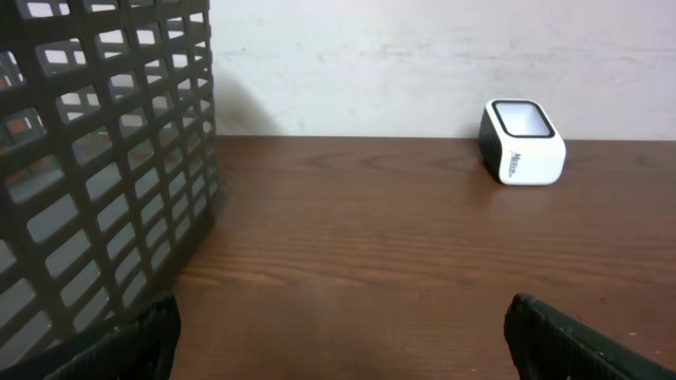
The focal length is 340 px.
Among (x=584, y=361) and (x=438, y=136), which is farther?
(x=438, y=136)

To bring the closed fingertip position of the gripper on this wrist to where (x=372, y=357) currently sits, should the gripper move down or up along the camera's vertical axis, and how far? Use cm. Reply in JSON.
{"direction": "down", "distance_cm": 9.3}

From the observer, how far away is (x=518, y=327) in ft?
0.293

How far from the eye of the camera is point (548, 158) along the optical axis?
18.05 inches

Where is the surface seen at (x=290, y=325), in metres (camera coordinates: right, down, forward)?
(-0.041, 0.111, 0.283)

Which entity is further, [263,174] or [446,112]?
[446,112]

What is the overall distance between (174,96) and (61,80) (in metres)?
0.109

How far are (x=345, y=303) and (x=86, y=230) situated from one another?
0.658 ft

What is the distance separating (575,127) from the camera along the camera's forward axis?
61.0 centimetres

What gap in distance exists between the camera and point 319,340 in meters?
0.272

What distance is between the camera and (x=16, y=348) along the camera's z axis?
161 millimetres

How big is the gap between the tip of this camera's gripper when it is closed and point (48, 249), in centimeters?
15.8

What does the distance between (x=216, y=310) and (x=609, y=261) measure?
39.2cm

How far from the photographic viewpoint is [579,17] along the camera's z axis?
1.704 ft

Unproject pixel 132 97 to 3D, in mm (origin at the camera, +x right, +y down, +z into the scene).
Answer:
(-135, -60, 220)

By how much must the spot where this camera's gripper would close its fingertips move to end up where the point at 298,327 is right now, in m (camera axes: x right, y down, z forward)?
(-0.034, 0.079, 0.185)

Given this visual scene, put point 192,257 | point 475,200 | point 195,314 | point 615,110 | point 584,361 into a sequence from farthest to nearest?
point 615,110
point 475,200
point 192,257
point 195,314
point 584,361

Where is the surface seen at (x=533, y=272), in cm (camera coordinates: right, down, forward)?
(19.1, 8.1, 33.7)

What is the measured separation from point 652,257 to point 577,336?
0.406m

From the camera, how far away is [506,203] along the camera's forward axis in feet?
1.447

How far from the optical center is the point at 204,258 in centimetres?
34.7

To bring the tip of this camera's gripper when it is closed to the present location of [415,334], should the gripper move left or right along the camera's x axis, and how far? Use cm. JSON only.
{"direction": "right", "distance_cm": 6.1}

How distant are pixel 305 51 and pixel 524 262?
43.1cm

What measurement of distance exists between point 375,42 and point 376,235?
12.75 inches

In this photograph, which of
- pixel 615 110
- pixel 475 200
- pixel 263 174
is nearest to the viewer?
pixel 475 200

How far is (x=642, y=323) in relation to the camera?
288mm

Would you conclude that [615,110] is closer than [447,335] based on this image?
No
